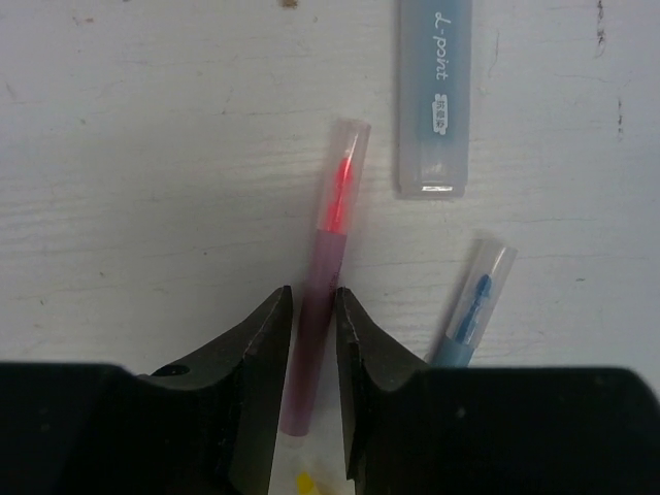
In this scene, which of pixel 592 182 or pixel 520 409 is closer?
pixel 520 409

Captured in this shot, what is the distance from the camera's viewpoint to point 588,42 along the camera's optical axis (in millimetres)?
144

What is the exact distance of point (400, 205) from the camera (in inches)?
5.84

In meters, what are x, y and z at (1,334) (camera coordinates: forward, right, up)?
(0.149, -0.123, -0.030)

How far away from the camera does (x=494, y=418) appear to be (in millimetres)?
32

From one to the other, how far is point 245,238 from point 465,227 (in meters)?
0.08

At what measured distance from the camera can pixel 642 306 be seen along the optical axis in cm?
15.5

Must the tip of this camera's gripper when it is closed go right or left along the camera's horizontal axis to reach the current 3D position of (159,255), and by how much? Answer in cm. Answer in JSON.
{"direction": "left", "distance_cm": 5.6}

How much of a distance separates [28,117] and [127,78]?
38mm

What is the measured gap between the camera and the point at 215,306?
15.0 centimetres

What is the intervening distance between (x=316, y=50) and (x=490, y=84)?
6.4 cm

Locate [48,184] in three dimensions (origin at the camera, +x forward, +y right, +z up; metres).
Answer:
(0.144, -0.101, 0.025)

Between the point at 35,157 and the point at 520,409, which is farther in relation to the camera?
the point at 35,157

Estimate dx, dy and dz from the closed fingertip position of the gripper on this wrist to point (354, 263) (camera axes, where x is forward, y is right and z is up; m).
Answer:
(0.000, 0.015, 0.013)

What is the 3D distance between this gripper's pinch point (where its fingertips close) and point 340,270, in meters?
0.01

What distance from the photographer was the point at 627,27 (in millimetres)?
144

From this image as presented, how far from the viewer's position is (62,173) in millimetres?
144

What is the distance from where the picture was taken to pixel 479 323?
0.15 meters

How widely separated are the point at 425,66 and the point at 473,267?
0.242ft

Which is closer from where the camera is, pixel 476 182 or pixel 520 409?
pixel 520 409

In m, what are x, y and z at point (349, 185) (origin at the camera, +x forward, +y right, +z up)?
(0.146, 0.007, 0.025)

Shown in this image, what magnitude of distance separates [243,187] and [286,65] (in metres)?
0.04

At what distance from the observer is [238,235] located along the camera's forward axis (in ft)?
0.48

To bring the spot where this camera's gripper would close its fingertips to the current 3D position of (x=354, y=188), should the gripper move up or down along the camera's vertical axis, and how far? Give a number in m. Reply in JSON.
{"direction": "up", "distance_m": 0.040}

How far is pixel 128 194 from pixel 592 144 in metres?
0.17
